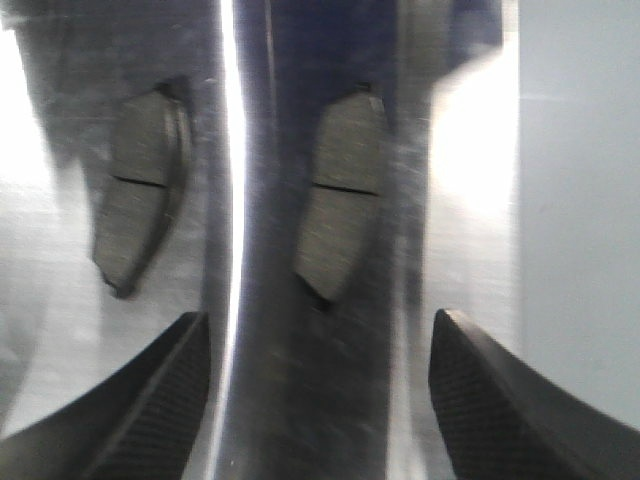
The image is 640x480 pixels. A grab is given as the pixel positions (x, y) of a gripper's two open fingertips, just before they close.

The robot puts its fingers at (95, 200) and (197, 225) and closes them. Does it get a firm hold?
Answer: Yes

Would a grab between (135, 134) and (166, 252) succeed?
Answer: No

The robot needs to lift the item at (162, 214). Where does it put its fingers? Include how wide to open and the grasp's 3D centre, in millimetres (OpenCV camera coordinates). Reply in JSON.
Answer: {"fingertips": [[90, 187], [211, 197]], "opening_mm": 69, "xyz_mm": [-89, -17, 262]}

